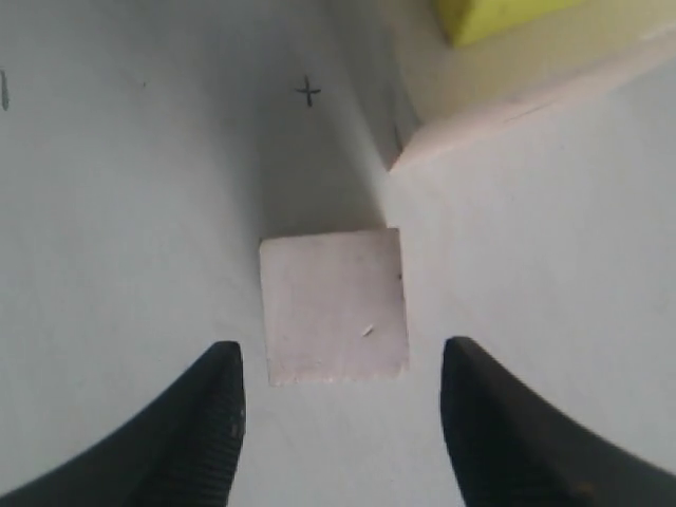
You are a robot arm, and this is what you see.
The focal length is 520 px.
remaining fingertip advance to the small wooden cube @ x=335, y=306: 2.5cm
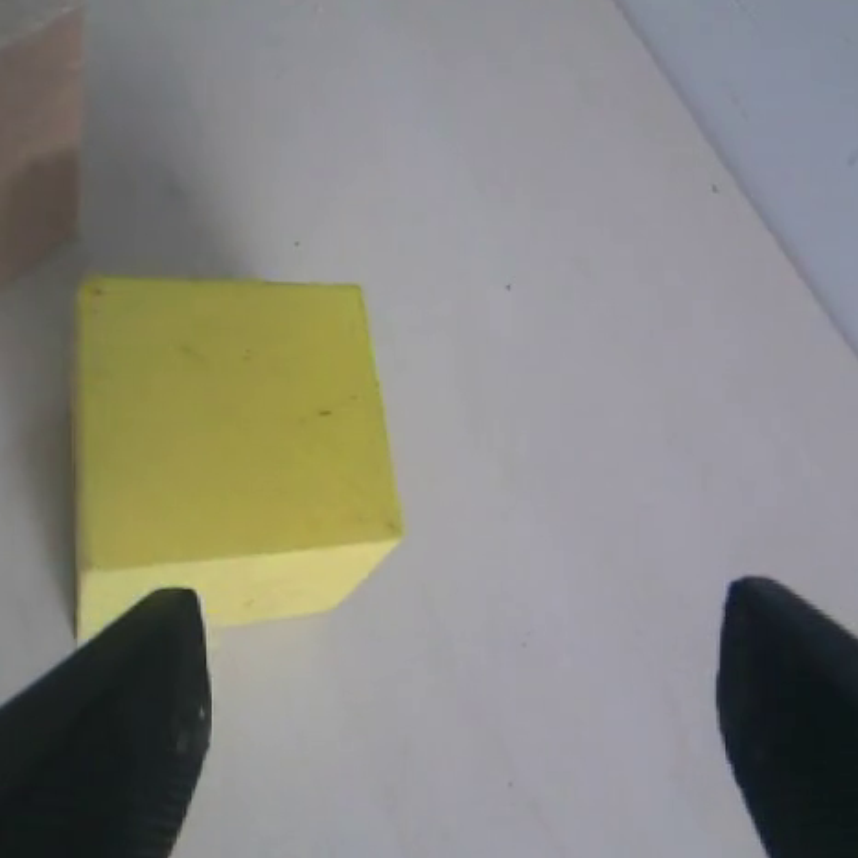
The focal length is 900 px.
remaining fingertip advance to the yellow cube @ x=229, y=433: 6.1cm
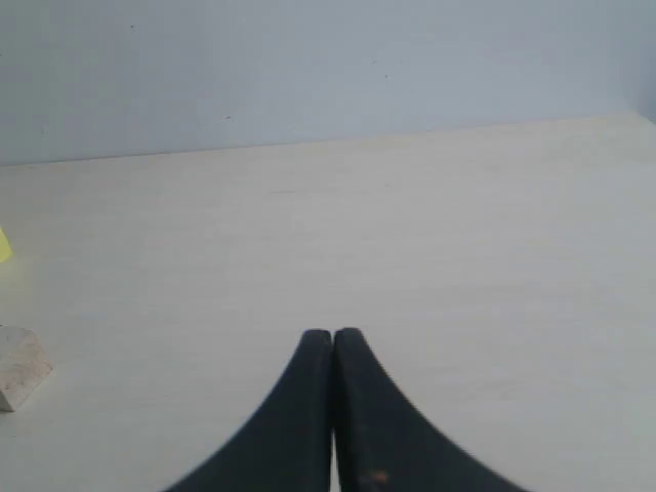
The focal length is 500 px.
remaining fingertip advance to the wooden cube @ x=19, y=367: 18.9cm
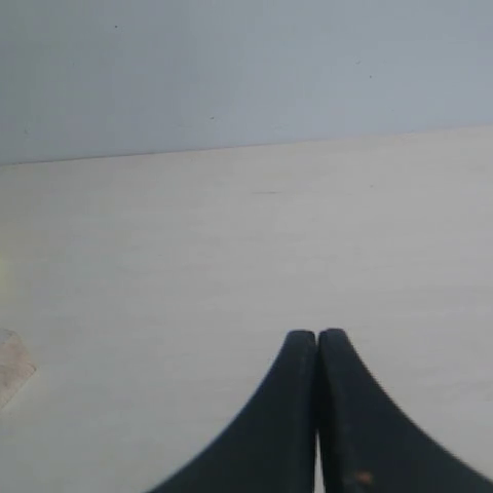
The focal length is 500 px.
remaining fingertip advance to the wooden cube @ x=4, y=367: 19.0cm
